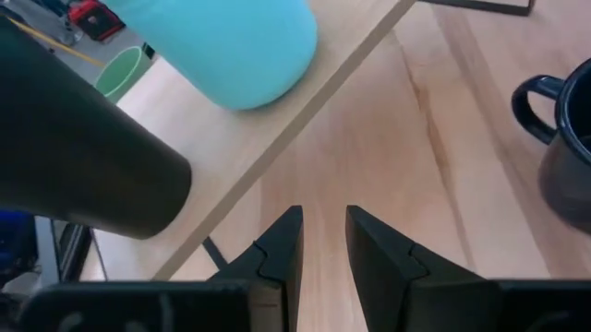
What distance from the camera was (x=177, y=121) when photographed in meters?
0.222

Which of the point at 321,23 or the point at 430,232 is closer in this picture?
the point at 321,23

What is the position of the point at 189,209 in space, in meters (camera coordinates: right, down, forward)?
(-0.063, 0.024, 0.173)

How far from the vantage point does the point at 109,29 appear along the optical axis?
372.9 centimetres

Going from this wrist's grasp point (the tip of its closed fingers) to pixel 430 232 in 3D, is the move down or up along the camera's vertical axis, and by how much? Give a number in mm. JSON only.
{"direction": "down", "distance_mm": 34}

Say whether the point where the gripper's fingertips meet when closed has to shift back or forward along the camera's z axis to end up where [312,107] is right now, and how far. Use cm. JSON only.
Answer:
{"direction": "forward", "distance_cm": 6.5}

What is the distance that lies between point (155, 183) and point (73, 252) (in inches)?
15.01

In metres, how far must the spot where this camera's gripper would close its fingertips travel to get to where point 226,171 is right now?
0.085

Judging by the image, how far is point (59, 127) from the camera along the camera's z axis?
0.400ft

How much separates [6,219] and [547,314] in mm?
2585

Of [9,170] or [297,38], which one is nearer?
[9,170]

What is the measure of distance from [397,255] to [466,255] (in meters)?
0.198

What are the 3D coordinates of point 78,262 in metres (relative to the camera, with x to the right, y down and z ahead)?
(-0.315, 0.135, 0.426)

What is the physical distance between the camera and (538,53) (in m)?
0.275

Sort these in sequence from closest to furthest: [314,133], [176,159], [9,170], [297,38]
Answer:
[9,170], [297,38], [176,159], [314,133]

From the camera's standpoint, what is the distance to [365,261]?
84 millimetres

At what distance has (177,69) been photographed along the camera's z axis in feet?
0.514

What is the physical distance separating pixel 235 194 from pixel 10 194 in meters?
0.097

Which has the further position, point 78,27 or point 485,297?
point 78,27

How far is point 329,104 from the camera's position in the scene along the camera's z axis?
1.190 feet

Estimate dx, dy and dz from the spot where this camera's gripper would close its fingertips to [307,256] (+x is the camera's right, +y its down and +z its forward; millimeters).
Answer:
(-1, 65, 176)

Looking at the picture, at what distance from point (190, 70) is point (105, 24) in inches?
180.23

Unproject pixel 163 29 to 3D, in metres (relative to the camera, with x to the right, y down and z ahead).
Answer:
(-0.057, -0.060, 0.126)

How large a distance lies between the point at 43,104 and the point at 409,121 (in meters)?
0.285

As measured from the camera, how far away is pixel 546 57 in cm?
27.1

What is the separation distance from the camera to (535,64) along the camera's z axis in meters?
0.273

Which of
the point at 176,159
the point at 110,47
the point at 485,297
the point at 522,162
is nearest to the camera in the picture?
the point at 485,297
